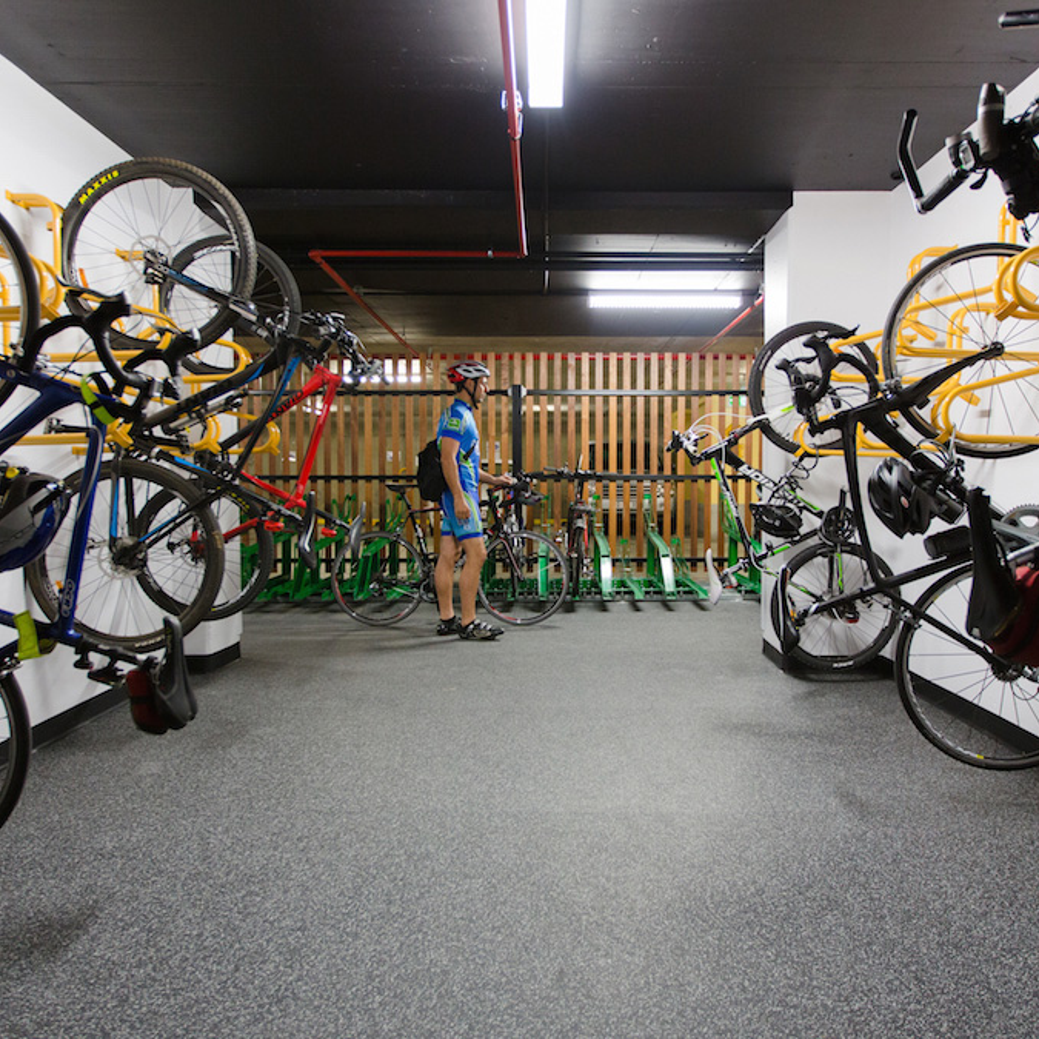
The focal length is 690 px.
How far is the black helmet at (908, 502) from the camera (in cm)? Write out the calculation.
Edge pixels: (871, 475), (929, 525)
Real span ≈ 21.8 cm
Apparent span = sqrt((929 - 871)^2 + (525 - 475)^2) = 77 px
Distance from the camera = focal length * real span / apparent span = 690 * 21.8 / 77 = 195.4 cm
